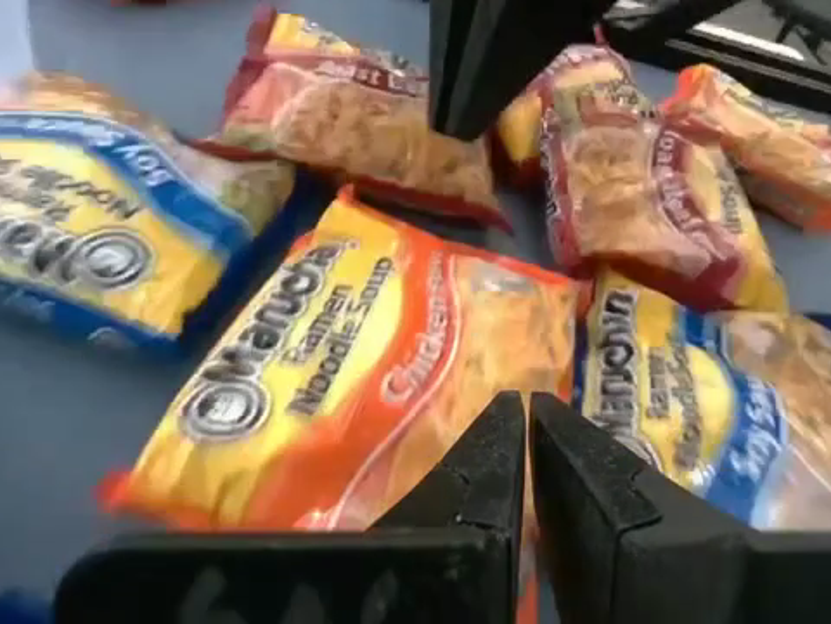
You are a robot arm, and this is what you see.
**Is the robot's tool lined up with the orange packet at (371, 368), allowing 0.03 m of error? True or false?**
false

